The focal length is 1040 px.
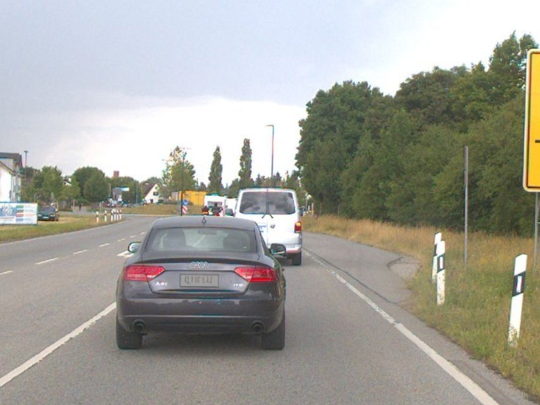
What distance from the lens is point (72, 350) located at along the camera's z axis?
11.0m

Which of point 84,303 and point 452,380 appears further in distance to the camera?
point 84,303

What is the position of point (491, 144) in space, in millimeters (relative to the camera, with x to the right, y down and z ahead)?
(10034, -2499, 46682)

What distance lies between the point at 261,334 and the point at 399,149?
56.3 m

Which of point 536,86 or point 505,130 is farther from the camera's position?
point 505,130

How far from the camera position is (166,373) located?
968 centimetres

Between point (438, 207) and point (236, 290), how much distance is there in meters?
47.4

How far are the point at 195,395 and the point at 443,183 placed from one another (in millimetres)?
45381

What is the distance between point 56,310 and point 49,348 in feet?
13.4

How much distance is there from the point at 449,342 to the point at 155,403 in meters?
4.90

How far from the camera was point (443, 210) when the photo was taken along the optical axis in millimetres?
54883

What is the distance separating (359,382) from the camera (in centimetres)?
928

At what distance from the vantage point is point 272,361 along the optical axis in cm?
1057

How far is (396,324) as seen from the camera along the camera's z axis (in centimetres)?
1389

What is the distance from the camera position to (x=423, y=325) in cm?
1400

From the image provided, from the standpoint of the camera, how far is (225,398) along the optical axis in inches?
330

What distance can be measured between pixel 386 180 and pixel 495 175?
22.7 meters

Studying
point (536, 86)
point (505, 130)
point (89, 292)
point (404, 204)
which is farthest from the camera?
point (404, 204)

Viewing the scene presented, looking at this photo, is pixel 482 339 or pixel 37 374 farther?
pixel 482 339

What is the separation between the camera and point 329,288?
787 inches

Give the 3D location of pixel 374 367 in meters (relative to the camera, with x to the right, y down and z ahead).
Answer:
(1.03, 1.54, 10.17)

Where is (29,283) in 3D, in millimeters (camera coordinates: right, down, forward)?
(-4701, 1504, 20462)

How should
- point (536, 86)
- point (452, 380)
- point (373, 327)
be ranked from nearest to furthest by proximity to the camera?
1. point (452, 380)
2. point (373, 327)
3. point (536, 86)
